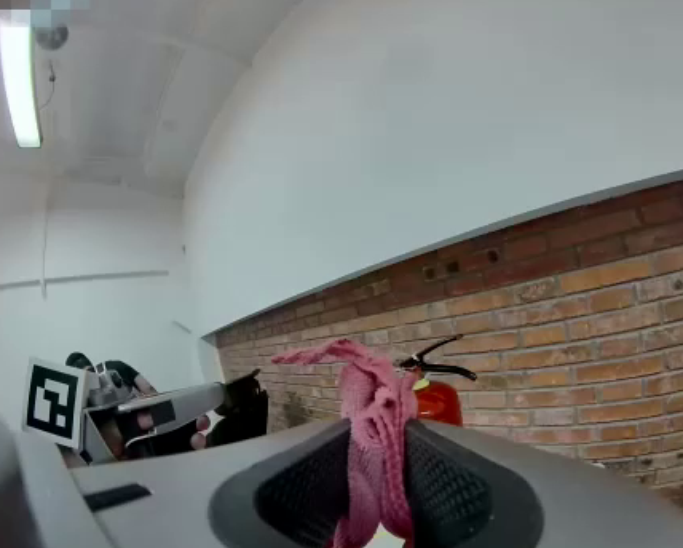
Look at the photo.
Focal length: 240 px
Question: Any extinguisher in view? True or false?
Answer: True.

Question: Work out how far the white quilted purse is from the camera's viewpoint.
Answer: I don't see the white quilted purse anywhere in the frame.

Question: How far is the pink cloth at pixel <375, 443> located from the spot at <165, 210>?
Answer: Around 323.2 cm.

